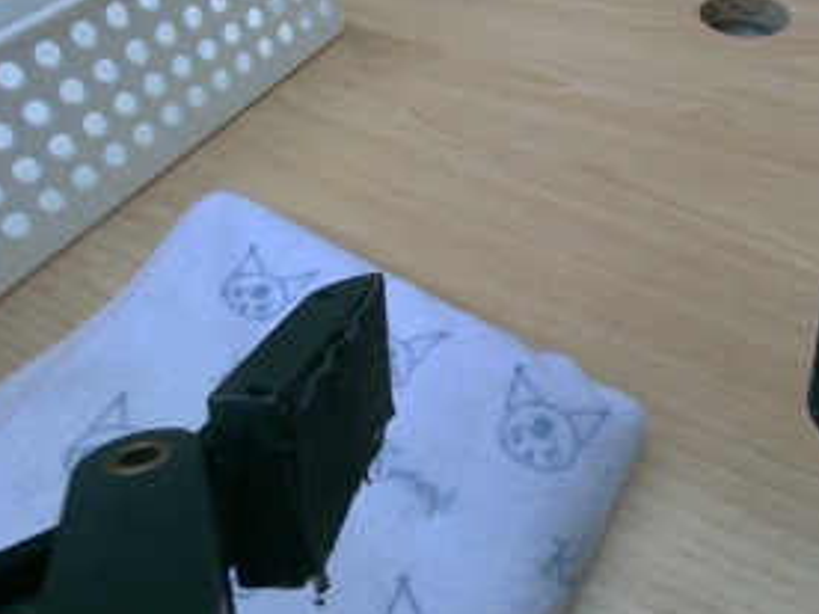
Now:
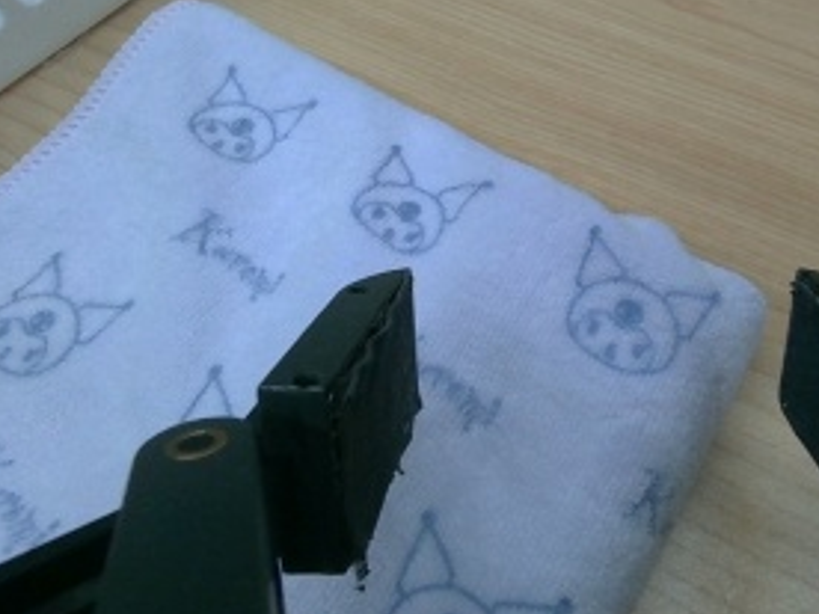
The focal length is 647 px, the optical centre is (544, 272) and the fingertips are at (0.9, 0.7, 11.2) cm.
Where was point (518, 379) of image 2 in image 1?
[466, 477]
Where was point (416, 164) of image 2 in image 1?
[392, 318]
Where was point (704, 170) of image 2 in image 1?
[611, 308]
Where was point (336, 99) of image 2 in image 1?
[332, 269]
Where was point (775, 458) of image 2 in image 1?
[658, 530]
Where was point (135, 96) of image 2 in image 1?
[179, 270]
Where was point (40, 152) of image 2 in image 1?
[106, 315]
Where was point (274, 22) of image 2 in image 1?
[277, 193]
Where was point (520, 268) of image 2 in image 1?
[467, 397]
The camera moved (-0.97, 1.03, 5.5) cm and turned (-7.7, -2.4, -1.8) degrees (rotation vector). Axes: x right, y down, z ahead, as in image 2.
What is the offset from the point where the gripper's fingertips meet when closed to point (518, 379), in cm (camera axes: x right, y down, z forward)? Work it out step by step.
Match in image 1: (466, 477)
Lens distortion: small, but there's too little parallax to triangulate reliably
Estimated depth: about 11.4 cm
Right of the camera = (x - centre x) * depth / focal length = (518 - 544) * 11.4 / 647 = -0.5 cm
Down from the camera = (y - centre y) * depth / focal length = (379 - 272) * 11.4 / 647 = 1.9 cm
Offset = (right, down, depth) - fingertips = (-0.5, 1.9, 11.4) - (0.9, 0.7, 11.2) = (-1.4, 1.2, 0.2) cm
If I closed now, would that point be between the fingertips? maybe
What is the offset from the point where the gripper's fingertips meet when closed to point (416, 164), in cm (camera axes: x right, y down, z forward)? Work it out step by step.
Match in image 1: (392, 318)
Lens distortion: small
With the camera's turn undone = (392, 318) rotated by (7.7, 2.4, 1.8) degrees = (420, 227)
Parallax in y = 227 - 164 = 63 px
Pixels from centre = 227 - 272 = -45 px
Depth = (focal length * move down - pixels from centre * move ahead) / parallax = (647 * 1.03 - (-45) * 5.5) / 63 = (666.41 - (-247.5)) / 63 = 913.91 / 63 = 14.5 cm
Right of the camera = (x - centre x) * depth / focal length = (416 - 544) * 14.5 / 647 = -2.9 cm
Down from the camera = (y - centre y) * depth / focal length = (164 - 272) * 14.5 / 647 = -2.4 cm
Offset = (right, down, depth) - fingertips = (-2.9, -2.4, 14.5) - (0.9, 0.7, 11.2) = (-3.8, -3.1, 3.3) cm
If I closed now, would that point be between the fingertips? no
